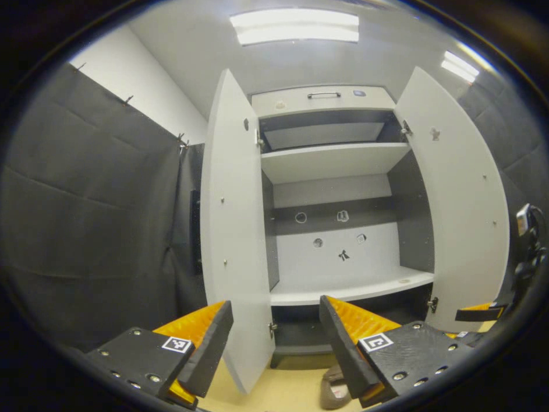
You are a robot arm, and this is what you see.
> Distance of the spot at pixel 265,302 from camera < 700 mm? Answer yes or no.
Yes
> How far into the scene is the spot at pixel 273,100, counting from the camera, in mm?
607 mm
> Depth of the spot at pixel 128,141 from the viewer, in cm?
81 cm
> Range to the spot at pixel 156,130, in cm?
108 cm
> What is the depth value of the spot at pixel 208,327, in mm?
103 mm
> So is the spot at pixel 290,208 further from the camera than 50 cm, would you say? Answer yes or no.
Yes
